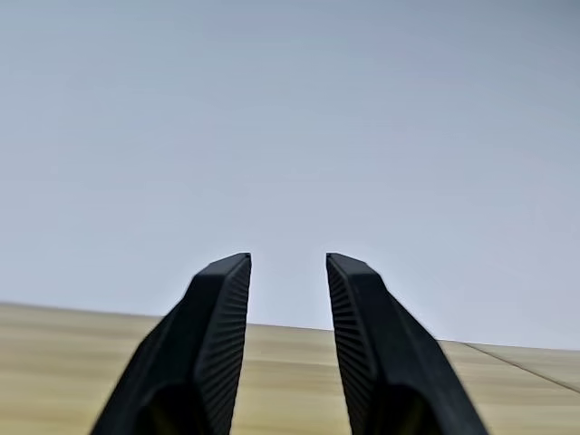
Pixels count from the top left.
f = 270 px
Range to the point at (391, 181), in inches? About 27.6 in
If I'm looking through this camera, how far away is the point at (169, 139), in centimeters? About 65.2 cm
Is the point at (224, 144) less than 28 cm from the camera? No
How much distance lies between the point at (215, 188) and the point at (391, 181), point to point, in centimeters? About 44.1 cm
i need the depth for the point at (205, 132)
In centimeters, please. About 65.6 cm
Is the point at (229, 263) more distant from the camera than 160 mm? No
